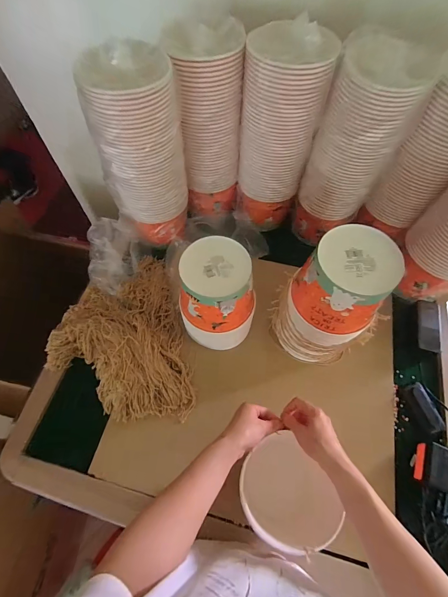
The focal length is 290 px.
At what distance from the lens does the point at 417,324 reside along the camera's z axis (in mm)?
700

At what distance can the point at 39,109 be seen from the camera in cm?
96.5

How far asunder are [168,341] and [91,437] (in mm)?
305

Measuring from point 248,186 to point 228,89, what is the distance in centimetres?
21.4

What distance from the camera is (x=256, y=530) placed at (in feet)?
1.45

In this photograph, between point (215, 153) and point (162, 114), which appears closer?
point (162, 114)

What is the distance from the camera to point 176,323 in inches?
28.02

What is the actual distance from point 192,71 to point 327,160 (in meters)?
0.31

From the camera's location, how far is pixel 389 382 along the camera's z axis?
66.9 centimetres

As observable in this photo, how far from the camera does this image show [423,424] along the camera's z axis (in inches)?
24.30

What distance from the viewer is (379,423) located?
650 millimetres

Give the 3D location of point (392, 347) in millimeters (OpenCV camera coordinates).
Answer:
(408, 119, 698)

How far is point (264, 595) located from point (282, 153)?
0.72 m

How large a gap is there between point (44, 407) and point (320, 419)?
58.2 centimetres

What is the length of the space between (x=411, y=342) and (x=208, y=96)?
0.71m

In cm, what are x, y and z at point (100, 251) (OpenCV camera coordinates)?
(-31.1, -11.9, 72.8)

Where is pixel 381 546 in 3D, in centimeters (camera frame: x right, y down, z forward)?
(19.5, 30.6, 35.6)

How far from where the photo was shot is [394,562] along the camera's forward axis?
13.44 inches

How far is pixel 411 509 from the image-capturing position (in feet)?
1.75

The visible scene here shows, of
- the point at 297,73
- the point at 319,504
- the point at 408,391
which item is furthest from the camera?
the point at 408,391

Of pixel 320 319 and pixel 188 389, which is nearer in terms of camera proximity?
pixel 320 319

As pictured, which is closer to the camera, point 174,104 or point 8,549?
point 174,104

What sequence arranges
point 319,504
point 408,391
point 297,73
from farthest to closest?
1. point 408,391
2. point 319,504
3. point 297,73
